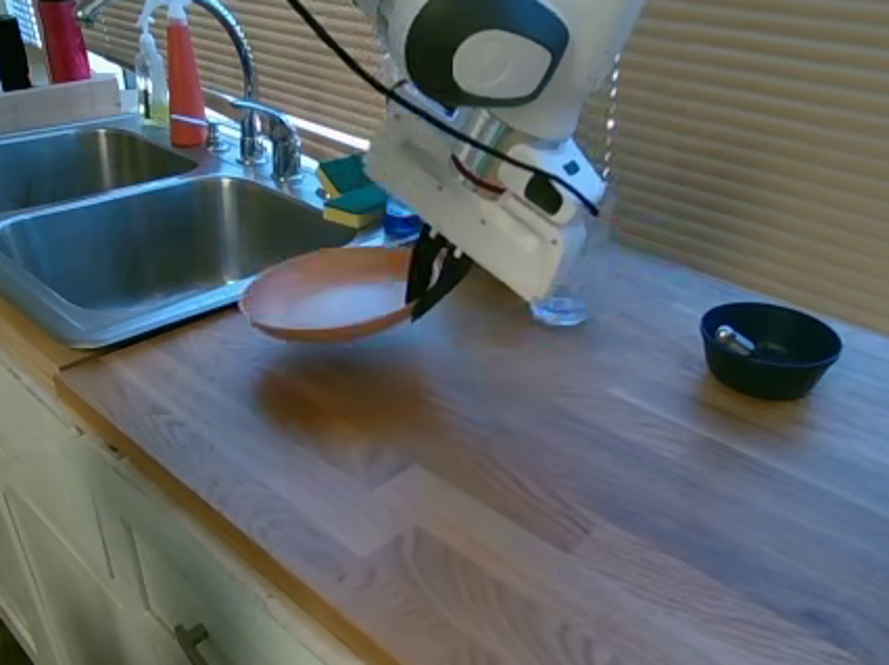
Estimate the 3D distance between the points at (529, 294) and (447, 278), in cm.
8.1
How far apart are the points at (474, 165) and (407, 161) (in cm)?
8.2
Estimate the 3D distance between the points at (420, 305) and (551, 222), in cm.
16.3
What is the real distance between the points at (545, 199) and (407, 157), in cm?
13.2
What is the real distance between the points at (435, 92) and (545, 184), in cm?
11.7
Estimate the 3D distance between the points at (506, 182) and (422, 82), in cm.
11.6
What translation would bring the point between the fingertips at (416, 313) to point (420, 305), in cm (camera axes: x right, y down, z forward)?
0.4, -0.6, -2.1
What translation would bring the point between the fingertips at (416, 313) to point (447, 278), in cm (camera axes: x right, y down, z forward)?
2.7, -2.6, -5.0
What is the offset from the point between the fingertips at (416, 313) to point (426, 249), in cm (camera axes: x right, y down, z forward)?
0.9, -5.1, -5.0
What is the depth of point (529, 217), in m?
0.617
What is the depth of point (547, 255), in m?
0.631
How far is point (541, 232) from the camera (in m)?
0.626
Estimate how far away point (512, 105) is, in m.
0.538
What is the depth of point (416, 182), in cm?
67.2
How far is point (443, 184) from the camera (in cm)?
65.9
